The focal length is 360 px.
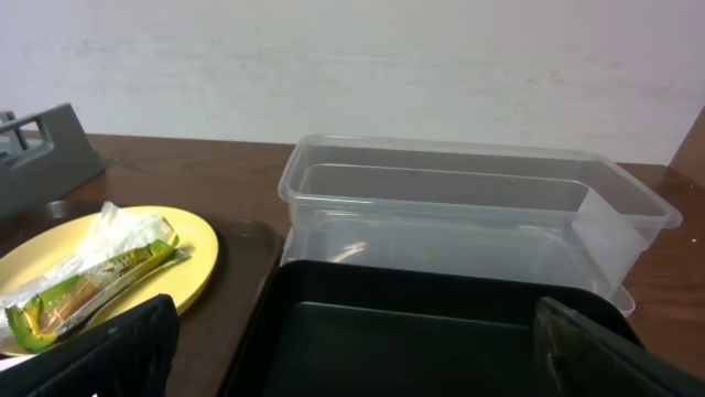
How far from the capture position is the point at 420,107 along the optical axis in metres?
0.58

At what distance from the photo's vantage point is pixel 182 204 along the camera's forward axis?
445 millimetres

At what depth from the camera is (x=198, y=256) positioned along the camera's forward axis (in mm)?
344

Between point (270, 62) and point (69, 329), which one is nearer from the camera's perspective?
point (69, 329)

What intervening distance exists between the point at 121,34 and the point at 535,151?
1.965ft

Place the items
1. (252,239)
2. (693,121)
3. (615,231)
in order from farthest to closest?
(693,121) → (252,239) → (615,231)

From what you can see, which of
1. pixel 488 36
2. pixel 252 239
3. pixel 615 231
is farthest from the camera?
pixel 488 36

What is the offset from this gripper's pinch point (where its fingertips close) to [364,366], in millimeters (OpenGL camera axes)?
(11, -91, -170)

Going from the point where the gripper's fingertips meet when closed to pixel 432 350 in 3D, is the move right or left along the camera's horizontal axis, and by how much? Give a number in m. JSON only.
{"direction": "right", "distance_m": 0.065}

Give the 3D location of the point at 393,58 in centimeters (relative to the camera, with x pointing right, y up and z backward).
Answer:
(6.7, 20.8, -53.9)

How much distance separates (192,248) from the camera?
353mm

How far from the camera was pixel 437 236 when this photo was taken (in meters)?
0.31

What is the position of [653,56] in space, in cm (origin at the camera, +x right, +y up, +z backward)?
(45.2, 20.8, -52.5)

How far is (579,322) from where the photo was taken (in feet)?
0.25

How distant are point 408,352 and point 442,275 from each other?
66mm

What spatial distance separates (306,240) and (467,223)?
0.14 metres

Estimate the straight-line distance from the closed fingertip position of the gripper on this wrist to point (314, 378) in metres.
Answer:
0.19

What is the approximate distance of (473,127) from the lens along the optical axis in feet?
1.94

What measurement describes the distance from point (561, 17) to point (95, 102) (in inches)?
29.05

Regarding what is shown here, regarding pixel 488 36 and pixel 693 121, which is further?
pixel 693 121

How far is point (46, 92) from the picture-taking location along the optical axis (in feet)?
1.93

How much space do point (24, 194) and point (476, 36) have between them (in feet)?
2.00

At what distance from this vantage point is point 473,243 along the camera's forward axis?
319 millimetres

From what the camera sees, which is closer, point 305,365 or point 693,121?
point 305,365

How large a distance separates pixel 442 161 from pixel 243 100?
35.6 centimetres

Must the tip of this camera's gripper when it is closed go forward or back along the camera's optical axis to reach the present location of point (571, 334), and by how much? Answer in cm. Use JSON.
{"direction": "back", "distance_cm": 1.9}

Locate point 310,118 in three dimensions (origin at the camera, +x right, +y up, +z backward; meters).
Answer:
(-0.065, 0.130, -0.593)
